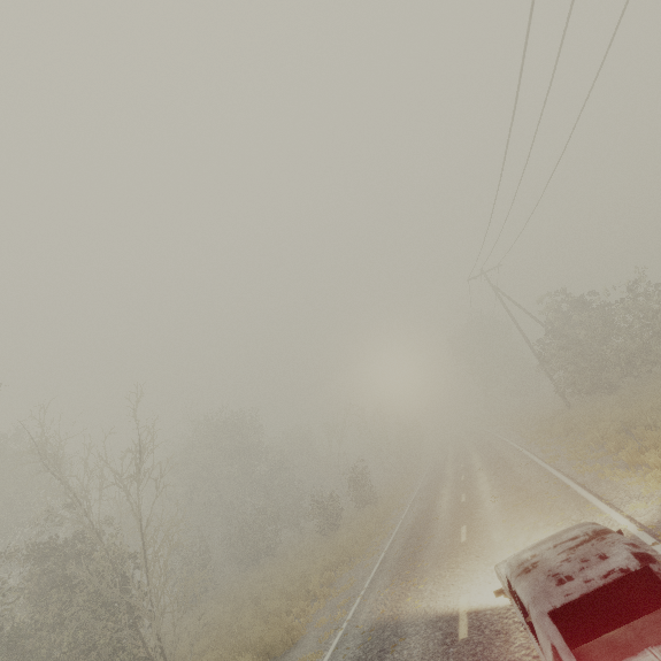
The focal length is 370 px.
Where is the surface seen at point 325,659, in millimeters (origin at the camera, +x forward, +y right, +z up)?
(8722, -99, -7645)

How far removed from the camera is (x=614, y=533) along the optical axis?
4219mm

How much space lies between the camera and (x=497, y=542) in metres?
9.78

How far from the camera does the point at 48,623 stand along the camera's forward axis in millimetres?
13284

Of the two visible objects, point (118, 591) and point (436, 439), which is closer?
point (118, 591)

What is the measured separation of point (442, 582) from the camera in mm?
9142

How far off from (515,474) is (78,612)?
57.8ft

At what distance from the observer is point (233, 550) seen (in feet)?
97.1

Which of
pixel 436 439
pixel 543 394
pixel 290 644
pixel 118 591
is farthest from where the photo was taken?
pixel 436 439

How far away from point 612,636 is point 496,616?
3.76m

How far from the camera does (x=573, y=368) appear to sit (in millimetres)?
23851

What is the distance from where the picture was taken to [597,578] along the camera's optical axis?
3.73 meters

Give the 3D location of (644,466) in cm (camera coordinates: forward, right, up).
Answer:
(1042, 886, -383)

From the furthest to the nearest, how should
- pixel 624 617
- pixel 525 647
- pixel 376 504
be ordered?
pixel 376 504 > pixel 525 647 > pixel 624 617

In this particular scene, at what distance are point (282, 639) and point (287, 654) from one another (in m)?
0.54

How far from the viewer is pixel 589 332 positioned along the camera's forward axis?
22002mm

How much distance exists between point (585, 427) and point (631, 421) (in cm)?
329

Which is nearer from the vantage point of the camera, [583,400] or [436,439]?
[583,400]

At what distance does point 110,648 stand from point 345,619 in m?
9.30

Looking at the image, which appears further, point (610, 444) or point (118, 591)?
point (118, 591)
